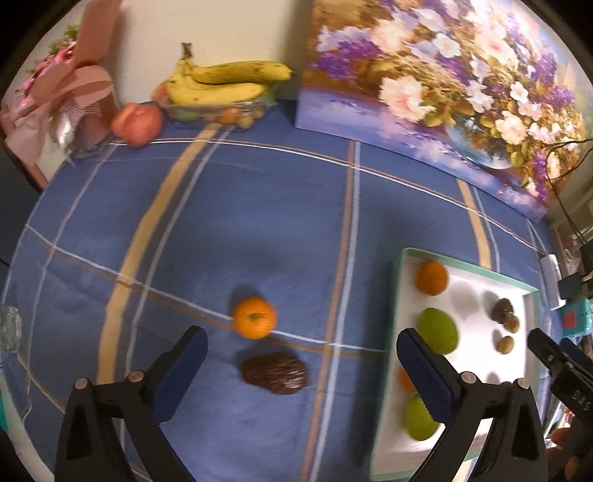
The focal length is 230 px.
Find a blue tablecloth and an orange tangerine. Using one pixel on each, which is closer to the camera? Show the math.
Blue tablecloth: at (259, 222), depth ~ 24.0 cm
Orange tangerine: at (255, 317), depth ~ 17.8 cm
Depths: 17.8 < 24.0
Closer: orange tangerine
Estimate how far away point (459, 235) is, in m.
0.259
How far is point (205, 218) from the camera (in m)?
0.236
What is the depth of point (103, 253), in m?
0.207
